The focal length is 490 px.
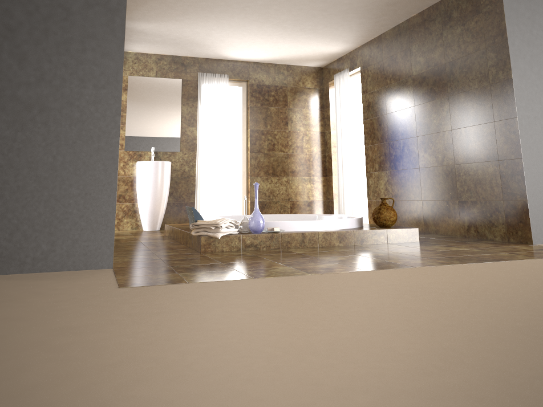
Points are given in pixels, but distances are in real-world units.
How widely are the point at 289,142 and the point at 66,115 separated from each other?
4.90m

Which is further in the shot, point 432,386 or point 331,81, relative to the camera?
point 331,81

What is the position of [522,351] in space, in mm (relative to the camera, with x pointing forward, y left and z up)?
(1461, -677, -386)

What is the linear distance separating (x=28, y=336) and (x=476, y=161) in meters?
4.24

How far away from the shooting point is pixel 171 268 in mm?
3153

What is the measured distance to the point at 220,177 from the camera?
728 centimetres

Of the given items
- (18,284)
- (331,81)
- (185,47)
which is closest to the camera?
(18,284)

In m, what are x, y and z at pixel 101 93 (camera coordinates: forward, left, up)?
(3.11, 1.11, 0.70)

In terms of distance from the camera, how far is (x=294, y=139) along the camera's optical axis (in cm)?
770

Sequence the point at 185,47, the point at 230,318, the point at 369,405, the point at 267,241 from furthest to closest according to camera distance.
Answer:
1. the point at 185,47
2. the point at 267,241
3. the point at 230,318
4. the point at 369,405

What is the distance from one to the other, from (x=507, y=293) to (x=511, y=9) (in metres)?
3.21

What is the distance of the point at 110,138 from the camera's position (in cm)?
314

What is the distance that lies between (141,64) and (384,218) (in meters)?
4.23

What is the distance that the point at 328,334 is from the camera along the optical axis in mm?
1653

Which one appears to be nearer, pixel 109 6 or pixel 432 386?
pixel 432 386

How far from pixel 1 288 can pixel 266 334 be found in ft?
5.08

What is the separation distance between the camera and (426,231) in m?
5.62

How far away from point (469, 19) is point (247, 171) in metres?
3.93

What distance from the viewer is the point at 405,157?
5891 millimetres

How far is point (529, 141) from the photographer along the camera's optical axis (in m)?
4.32

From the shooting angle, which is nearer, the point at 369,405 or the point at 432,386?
the point at 369,405

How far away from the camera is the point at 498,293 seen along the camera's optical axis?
227 cm

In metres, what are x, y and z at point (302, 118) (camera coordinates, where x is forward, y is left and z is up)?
(7.75, -0.49, 1.33)
